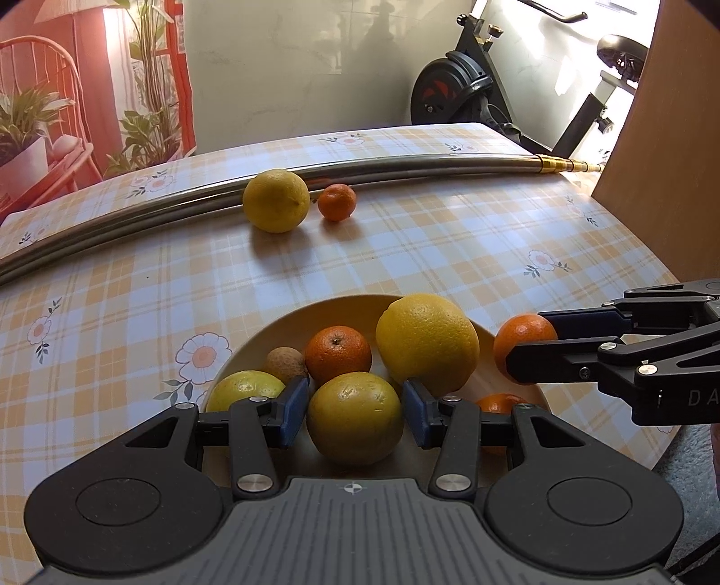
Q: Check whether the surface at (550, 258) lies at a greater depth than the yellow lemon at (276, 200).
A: Yes
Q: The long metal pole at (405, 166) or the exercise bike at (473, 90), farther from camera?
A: The exercise bike is further.
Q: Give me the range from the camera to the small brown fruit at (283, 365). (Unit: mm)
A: Around 179 millimeters.
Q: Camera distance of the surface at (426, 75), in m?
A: Depth: 1.146 meters.
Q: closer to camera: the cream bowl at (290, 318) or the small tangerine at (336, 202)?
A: The cream bowl.
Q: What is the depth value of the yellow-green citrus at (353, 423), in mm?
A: Looks like 141 millimeters.
